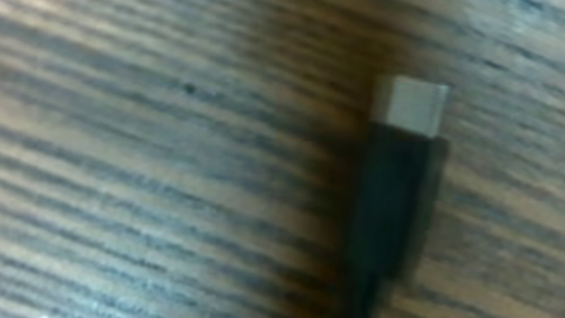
Input: Guess how far the spot at 285,66 is from the lens. A rough figure will do.
Output: The estimated depth of the spot at 285,66 from the camera is 9 centimetres.
Input: Guess how far the spot at 28,160 is from the lens. A rough figure will do.
Output: The estimated depth of the spot at 28,160 from the camera is 9 centimetres.
Input: Guess how far the spot at 381,43 is from the lens. A rough figure will do.
Output: The estimated depth of the spot at 381,43 from the camera is 9 centimetres.
